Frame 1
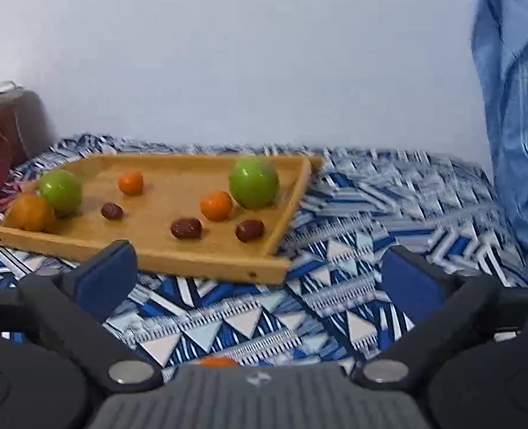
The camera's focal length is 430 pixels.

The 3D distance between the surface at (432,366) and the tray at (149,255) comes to 354 mm.
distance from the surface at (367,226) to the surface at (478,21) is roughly 371 mm
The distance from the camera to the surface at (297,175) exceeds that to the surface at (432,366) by 462 mm.
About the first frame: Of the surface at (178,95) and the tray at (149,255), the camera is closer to the tray at (149,255).
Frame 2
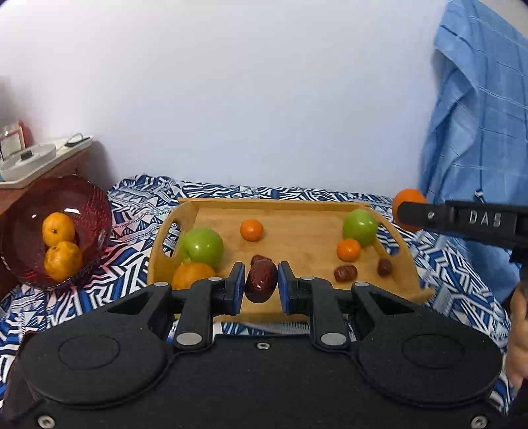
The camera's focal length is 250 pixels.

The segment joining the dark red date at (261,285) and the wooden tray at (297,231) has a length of 273 mm.
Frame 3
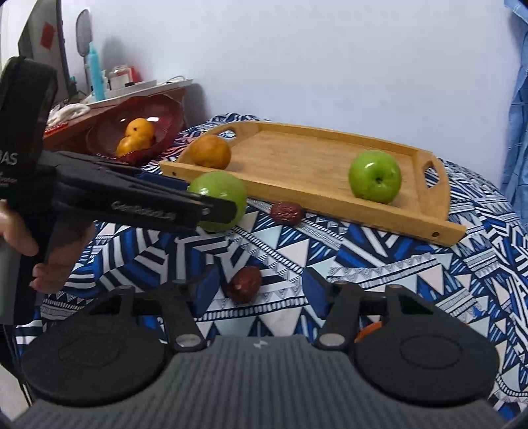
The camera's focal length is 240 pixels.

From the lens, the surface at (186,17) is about 599 mm away.
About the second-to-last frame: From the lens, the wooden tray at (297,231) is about 398 mm away.
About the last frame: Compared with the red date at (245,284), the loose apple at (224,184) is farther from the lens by 48 mm.
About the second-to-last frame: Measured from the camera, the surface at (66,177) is 335 mm away.
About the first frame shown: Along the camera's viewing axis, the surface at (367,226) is 463 mm out.
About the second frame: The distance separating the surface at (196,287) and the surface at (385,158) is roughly 650 mm.
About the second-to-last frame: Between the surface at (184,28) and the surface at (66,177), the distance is 412 mm.
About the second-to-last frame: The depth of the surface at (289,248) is 359 mm.
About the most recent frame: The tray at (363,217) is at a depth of 221 mm.
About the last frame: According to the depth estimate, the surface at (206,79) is 703 mm from the camera.
